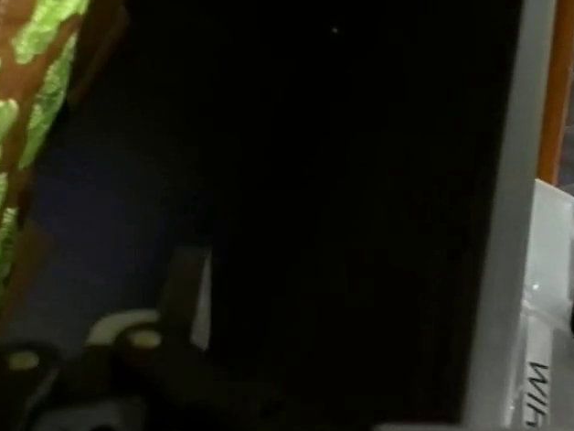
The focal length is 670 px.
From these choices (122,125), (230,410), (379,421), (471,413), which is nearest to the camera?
(230,410)

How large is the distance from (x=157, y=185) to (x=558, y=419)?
427mm

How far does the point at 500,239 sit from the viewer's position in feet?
1.013

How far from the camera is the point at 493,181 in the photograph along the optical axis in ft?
1.062

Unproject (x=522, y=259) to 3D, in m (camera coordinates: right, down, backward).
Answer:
(0.107, 0.020, -0.310)

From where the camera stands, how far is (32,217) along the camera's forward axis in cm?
57.9

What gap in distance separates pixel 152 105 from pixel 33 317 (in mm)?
238

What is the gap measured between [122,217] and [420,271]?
35.7 centimetres

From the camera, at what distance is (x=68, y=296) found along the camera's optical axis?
1.883ft

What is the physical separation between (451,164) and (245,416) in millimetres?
297

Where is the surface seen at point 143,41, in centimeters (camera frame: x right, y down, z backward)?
(-14.9, -18.1, -69.1)

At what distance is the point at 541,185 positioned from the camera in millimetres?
389

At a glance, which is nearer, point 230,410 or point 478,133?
point 230,410

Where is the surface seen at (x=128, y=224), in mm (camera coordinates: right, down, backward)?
(-147, 8, -619)

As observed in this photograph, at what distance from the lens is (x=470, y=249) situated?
1.018 feet

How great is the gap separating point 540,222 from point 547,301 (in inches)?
1.83

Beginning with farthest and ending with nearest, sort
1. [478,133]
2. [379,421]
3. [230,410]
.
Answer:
[478,133]
[379,421]
[230,410]

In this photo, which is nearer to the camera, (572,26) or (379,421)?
(379,421)

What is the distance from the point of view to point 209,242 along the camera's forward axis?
649 millimetres

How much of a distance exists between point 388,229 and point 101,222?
0.315m

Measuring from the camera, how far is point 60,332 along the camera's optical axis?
1.844 feet

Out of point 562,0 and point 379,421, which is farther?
point 562,0

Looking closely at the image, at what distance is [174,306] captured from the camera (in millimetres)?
126
